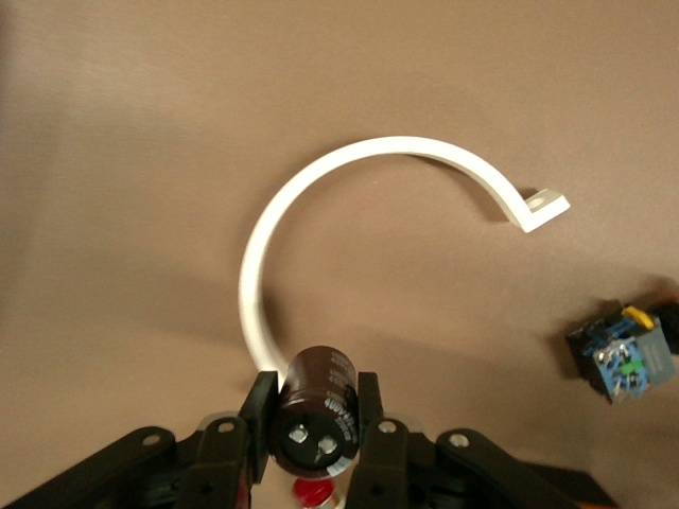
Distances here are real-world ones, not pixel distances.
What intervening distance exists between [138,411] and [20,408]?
0.067 m

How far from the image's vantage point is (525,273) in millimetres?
232

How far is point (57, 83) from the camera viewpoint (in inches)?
8.05

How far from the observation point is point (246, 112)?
211mm

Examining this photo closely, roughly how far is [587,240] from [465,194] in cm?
7.6

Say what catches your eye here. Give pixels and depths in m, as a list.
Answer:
- capacitor (319, 385): 0.140 m

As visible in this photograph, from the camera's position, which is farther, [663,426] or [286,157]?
[663,426]

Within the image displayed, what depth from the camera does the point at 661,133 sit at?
0.220 meters

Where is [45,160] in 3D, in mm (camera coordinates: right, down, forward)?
(-154, -51, 211)

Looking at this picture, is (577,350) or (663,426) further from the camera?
(663,426)

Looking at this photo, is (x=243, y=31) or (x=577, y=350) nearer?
(x=243, y=31)

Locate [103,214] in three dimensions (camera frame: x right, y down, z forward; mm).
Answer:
(-127, -24, 217)

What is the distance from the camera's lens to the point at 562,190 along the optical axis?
0.224m

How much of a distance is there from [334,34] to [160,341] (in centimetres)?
19.0

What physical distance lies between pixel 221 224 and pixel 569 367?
0.219m

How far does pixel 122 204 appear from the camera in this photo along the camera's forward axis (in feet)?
0.711

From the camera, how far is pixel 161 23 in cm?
20.1

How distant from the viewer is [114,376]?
235 millimetres
